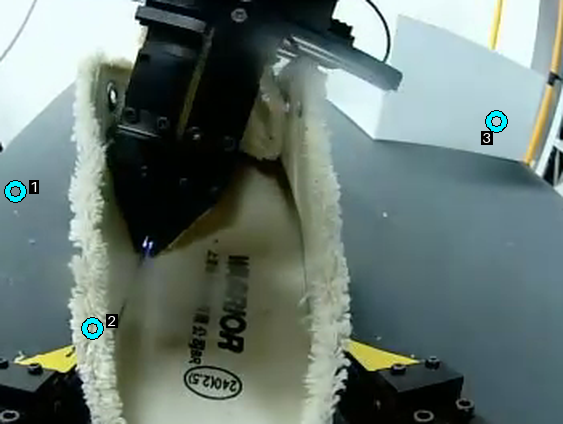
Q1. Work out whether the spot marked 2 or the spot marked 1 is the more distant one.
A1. The spot marked 1

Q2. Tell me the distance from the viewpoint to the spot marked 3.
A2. Around 37.8 centimeters

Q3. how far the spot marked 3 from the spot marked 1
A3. Around 53.0 centimeters

